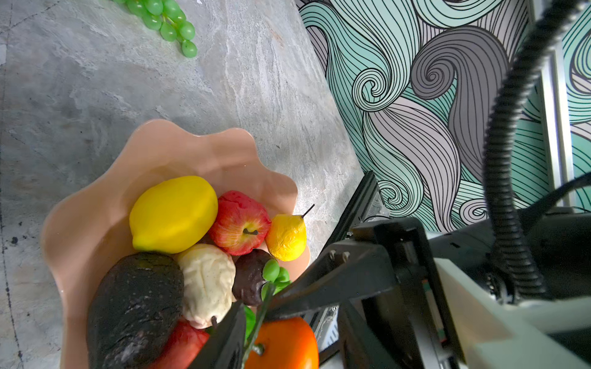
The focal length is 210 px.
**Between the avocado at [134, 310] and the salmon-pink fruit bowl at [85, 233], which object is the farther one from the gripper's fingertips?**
the salmon-pink fruit bowl

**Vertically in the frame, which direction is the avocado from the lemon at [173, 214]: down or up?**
down

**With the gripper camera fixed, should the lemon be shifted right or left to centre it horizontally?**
right

